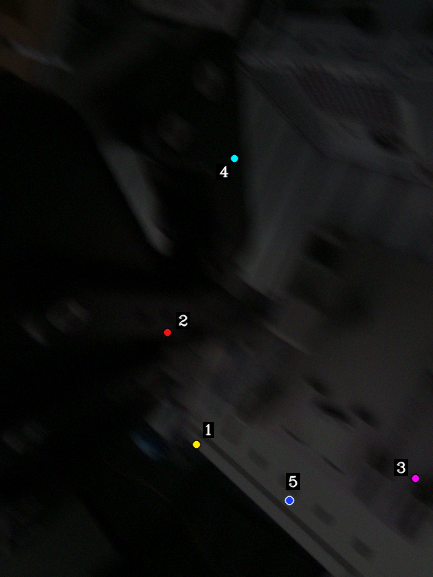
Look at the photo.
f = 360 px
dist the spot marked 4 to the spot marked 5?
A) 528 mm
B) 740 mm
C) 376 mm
C) 376 mm
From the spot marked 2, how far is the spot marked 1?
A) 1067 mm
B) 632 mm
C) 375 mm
C) 375 mm
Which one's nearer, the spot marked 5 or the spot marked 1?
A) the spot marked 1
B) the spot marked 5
B) the spot marked 5
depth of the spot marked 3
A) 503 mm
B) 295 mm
B) 295 mm
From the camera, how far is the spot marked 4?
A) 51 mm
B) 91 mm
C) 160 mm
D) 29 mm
B) 91 mm
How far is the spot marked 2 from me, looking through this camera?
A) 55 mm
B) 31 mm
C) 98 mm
C) 98 mm
